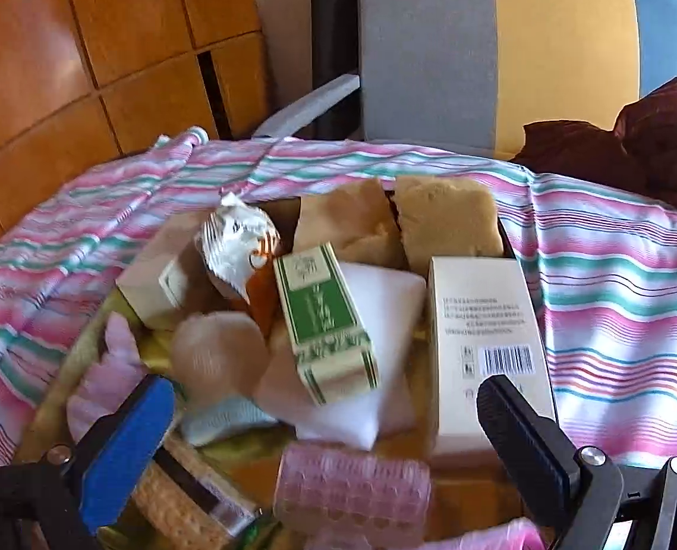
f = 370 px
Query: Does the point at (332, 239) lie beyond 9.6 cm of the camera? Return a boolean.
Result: true
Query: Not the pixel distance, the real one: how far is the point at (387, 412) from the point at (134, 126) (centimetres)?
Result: roughly 99.5 cm
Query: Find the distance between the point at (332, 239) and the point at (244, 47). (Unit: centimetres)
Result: roughly 123.5 cm
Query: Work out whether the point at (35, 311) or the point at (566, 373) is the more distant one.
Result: the point at (35, 311)
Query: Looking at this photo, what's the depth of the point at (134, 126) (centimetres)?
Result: roughly 82.0 cm
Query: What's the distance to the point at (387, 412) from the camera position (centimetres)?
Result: roughly 14.9 cm
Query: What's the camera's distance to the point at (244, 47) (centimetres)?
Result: roughly 110.9 cm
